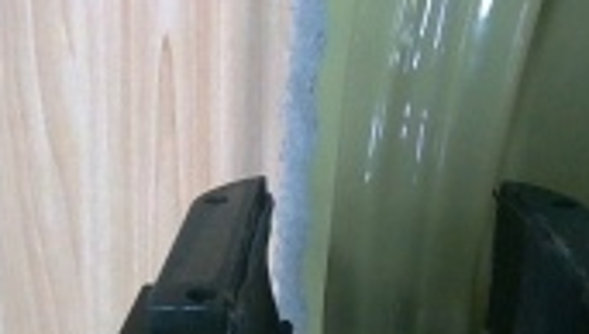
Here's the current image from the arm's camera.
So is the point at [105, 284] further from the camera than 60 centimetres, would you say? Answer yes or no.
No
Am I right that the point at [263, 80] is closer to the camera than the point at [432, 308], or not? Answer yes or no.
No
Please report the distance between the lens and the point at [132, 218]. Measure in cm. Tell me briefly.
That's 25.3 centimetres.
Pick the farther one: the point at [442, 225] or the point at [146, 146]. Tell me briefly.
That would be the point at [146, 146].
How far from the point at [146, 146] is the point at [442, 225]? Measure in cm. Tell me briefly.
I'd say 15.9 centimetres.
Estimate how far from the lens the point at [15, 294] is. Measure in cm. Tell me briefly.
Looks like 31.2 centimetres.
